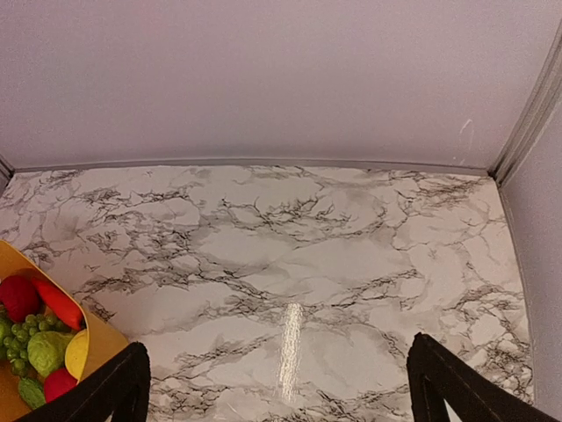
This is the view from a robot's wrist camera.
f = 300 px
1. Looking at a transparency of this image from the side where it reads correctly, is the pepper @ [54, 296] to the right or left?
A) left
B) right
A)
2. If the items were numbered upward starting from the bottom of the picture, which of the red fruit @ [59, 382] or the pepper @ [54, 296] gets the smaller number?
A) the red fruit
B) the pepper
A)
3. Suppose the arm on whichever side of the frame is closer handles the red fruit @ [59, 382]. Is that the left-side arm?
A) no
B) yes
B)
